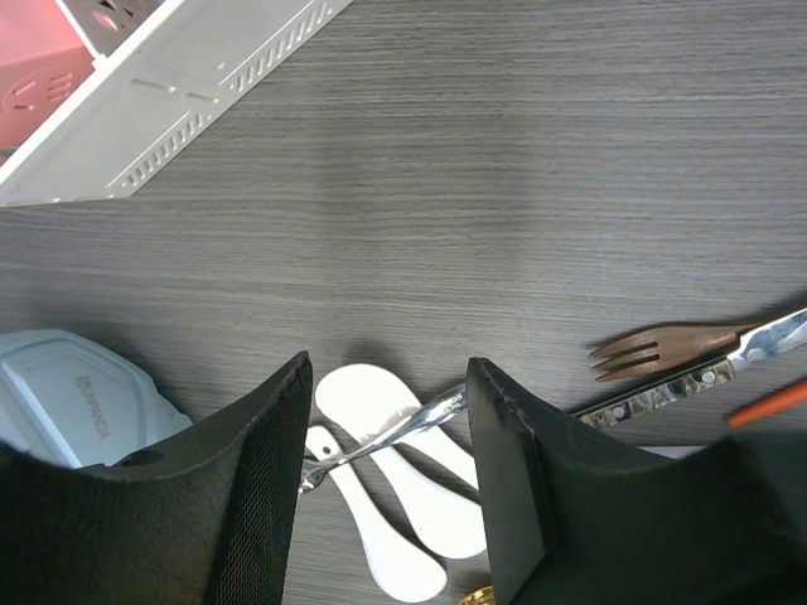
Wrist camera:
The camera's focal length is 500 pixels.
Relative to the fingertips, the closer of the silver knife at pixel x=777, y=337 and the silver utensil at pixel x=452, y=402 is the silver utensil.
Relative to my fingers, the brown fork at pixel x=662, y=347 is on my right.
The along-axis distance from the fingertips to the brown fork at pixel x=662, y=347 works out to 60 mm.
